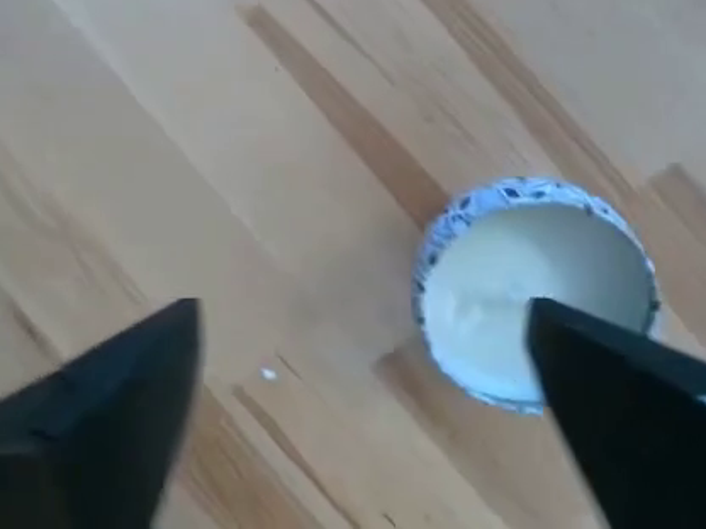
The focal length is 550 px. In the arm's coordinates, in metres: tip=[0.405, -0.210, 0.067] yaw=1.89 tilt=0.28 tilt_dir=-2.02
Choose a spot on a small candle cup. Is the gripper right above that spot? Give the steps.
Small candle cup: pixel (489, 295)
Going straight down, the gripper lands at: (400, 246)
Gap right in the picture ≈ 0.026 m
Gap up in the picture ≈ -0.008 m
Picture right, in the arm's axes = (cos(yaw), sin(yaw)) = (cos(1.89), sin(1.89)) = (-0.314, 0.949)
Picture up, in the arm's axes = (-sin(yaw), cos(yaw)) = (-0.949, -0.314)
Move = gap right · picture right + gap up · picture up = 0.026 · (-0.314, 0.949) + (-0.008) · (-0.949, -0.314) = (-0.001, 0.027) m
Goal = tip + move = (0.405, -0.210) + (-0.001, 0.027) = (0.404, -0.183) m
Length of the move = √((-0.001)² + 0.027²) = 0.027 m
Lined up (within 0.02 m)? 0.027 ≥ 0.02, so no
